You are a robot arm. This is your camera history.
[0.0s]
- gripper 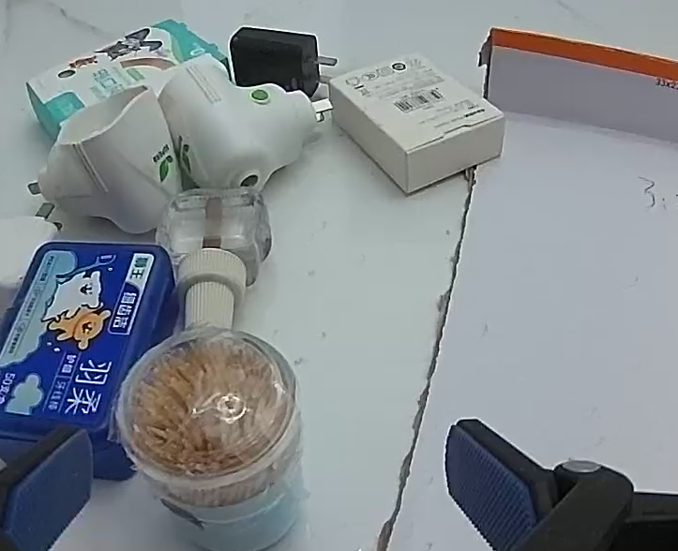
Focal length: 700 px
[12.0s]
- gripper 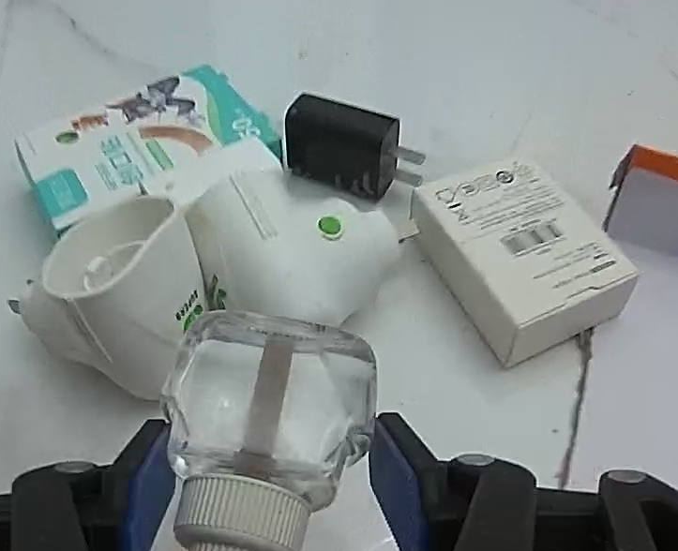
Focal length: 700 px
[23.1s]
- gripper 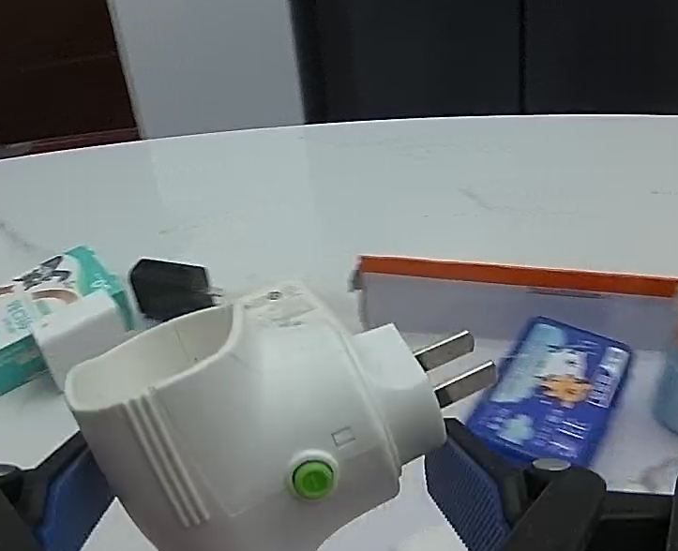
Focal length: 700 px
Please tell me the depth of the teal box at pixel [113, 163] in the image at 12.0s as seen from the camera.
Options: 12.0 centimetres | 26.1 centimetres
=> 26.1 centimetres
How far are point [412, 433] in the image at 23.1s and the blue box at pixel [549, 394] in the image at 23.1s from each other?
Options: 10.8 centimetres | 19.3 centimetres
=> 19.3 centimetres
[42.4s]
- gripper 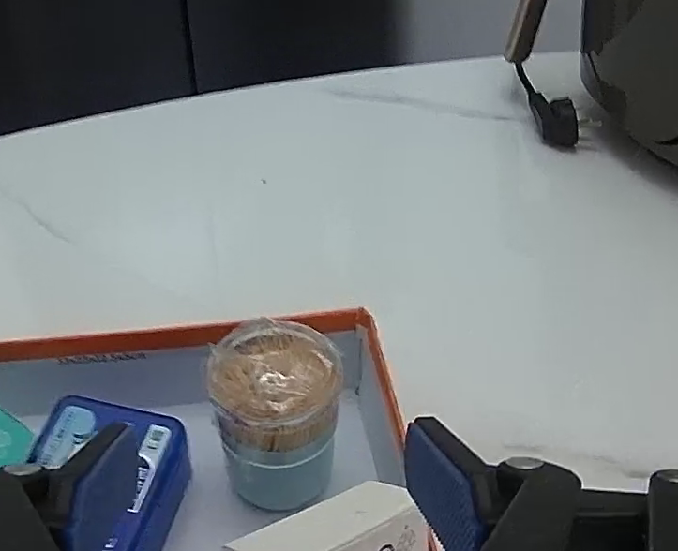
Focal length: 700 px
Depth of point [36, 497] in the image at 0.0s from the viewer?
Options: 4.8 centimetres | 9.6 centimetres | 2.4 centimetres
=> 9.6 centimetres
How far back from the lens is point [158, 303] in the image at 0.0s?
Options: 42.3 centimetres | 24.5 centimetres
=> 24.5 centimetres
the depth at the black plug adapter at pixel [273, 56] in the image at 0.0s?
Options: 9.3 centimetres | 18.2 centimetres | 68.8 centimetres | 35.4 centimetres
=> 35.4 centimetres
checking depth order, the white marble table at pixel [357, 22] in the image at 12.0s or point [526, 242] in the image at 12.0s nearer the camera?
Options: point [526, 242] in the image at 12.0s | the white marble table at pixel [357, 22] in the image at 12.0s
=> point [526, 242] in the image at 12.0s
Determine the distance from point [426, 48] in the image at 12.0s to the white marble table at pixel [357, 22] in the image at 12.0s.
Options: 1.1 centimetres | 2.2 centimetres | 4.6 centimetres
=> 4.6 centimetres
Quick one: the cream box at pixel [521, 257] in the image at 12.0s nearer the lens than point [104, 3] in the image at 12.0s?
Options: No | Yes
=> Yes
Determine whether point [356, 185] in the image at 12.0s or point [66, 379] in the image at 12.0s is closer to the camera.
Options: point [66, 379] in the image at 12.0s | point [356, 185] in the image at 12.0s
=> point [66, 379] in the image at 12.0s
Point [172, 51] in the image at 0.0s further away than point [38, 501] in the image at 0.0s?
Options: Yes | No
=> Yes
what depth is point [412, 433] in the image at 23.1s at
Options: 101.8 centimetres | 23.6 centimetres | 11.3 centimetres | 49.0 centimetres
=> 11.3 centimetres
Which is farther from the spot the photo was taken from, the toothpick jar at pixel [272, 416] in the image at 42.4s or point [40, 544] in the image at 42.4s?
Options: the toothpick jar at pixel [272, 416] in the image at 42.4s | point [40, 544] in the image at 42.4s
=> the toothpick jar at pixel [272, 416] in the image at 42.4s
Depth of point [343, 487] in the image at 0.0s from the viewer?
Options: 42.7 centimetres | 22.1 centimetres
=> 22.1 centimetres
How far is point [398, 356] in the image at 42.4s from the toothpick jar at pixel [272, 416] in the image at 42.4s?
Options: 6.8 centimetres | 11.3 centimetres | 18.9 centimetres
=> 11.3 centimetres
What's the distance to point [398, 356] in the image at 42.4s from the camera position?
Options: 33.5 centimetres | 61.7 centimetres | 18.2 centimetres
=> 33.5 centimetres
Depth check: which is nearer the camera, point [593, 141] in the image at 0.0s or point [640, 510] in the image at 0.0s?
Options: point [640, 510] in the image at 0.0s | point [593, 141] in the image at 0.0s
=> point [640, 510] in the image at 0.0s
